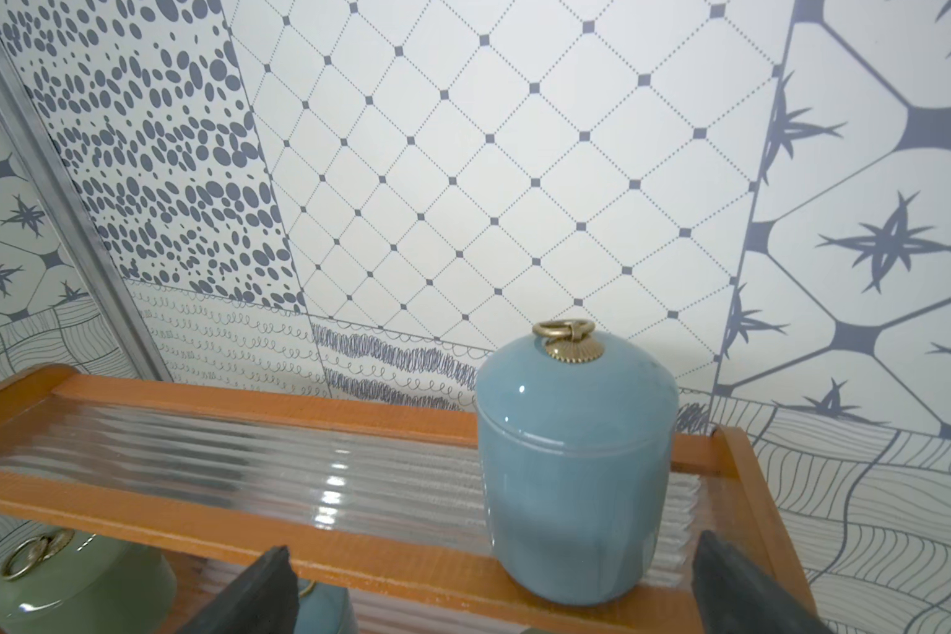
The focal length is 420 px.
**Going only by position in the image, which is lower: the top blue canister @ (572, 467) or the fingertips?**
the fingertips

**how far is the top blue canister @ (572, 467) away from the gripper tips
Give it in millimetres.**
44 mm

